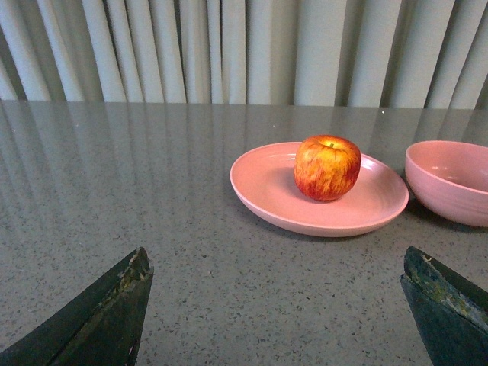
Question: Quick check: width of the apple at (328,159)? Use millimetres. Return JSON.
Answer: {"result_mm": 66}

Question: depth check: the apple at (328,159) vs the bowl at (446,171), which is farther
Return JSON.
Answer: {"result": "bowl"}

